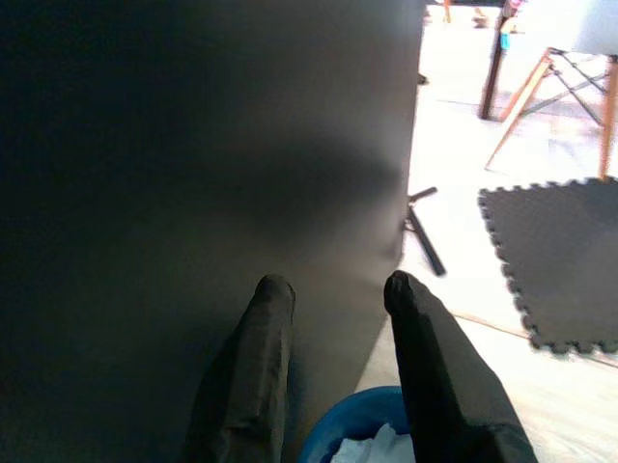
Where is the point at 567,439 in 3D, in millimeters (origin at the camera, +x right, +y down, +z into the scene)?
(448, 369, 698)

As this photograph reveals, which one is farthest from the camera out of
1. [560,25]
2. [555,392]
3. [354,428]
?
[560,25]

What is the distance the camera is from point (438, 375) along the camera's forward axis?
0.068 m

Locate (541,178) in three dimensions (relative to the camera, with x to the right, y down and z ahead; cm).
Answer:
(67.1, -15.1, 116.3)

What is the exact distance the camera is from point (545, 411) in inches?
28.83

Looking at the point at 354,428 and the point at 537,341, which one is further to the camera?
the point at 537,341

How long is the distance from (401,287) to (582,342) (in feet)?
3.002

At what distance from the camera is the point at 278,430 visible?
0.224 ft

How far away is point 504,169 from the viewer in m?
1.214

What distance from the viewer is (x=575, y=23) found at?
915mm

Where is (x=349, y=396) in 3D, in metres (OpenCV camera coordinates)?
(0.051, 0.235, 0.556)

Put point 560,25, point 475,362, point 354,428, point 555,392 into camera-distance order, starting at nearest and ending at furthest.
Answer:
1. point 475,362
2. point 354,428
3. point 555,392
4. point 560,25

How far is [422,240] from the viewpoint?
3.348ft

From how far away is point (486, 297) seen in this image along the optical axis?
35.85 inches

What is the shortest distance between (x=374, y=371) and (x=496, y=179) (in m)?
0.713

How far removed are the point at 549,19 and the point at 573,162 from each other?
1.518 ft

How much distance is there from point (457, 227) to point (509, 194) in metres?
0.194

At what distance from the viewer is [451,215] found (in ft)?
3.587

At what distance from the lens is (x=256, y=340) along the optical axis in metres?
0.075

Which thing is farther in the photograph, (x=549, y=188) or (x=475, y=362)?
(x=549, y=188)

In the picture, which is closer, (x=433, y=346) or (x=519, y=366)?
(x=433, y=346)

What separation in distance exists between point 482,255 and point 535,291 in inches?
5.73

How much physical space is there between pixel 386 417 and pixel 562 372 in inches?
16.93
